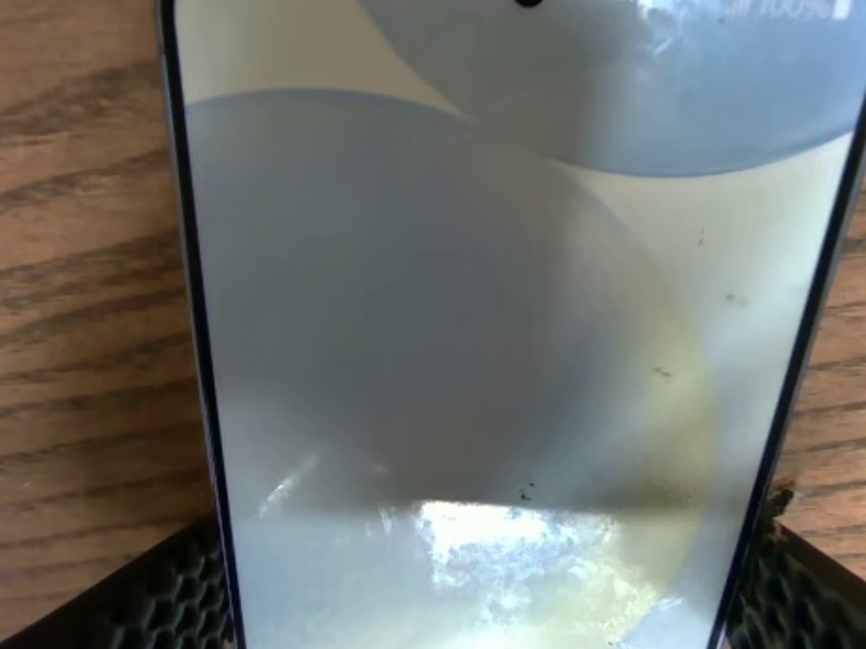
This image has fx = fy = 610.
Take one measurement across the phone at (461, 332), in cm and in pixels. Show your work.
Physical size ~ 7.4 cm
Endpoints: (194, 332), (812, 332)
Size in the image = 812 - 194 = 618 px
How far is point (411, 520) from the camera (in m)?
0.08
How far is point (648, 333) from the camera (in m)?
0.07
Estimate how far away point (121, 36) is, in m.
0.07
